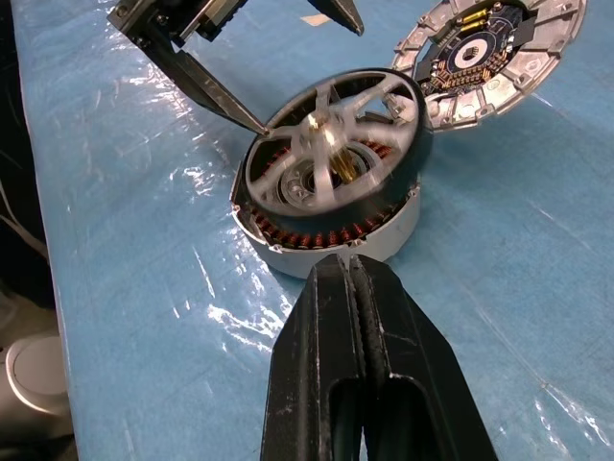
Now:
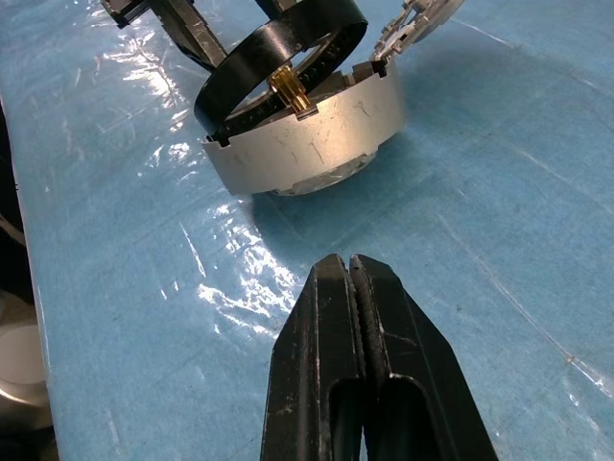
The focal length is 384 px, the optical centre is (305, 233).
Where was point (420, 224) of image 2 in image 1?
[413, 254]
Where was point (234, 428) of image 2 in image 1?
[238, 440]
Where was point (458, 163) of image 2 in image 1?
[450, 196]
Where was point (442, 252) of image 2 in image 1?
[432, 281]
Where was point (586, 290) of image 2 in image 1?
[562, 321]
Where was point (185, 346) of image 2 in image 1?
[195, 362]
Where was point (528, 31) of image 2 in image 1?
hidden
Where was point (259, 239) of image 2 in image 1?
[264, 264]
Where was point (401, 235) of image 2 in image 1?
[395, 264]
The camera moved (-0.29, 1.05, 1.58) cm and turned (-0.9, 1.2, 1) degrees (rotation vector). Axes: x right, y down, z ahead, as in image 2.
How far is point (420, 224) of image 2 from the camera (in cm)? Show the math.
Same point in image 1: (413, 254)
Lens distortion: small
With the camera's turn undone = (413, 254) rotated by (0.9, -1.2, -1) degrees = (405, 246)
Disparity in y = 246 - 224 = 22 px
Pixels from centre = 246 - 233 = 13 px
Depth = (focal length * move down - pixels from centre * move ahead) / disparity = (384 * 1.05 - 13 * 1.58) / 22 = (403.2 - 20.54) / 22 = 382.66 / 22 = 17.4 cm
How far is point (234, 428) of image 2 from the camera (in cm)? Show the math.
Same point in image 1: (238, 440)
Lens distortion: small
With the camera's turn undone = (238, 440) rotated by (0.9, -1.2, -1) degrees = (234, 434)
Disparity in y = 434 - 428 = 6 px, too small to triangulate
Depth by eye: about 14.8 cm
